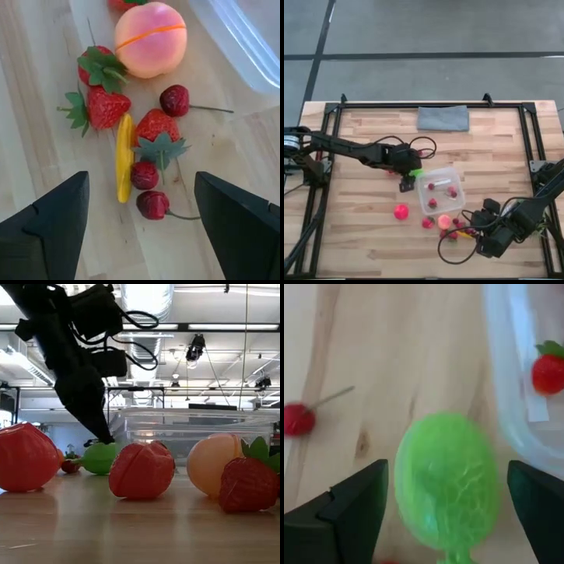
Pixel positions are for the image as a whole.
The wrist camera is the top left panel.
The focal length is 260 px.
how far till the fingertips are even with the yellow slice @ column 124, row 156 7.4 centimeters
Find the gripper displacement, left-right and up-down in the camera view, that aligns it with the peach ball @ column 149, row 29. Right: 0.5 centimeters; up: 6.4 centimeters
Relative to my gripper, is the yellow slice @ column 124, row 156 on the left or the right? Left
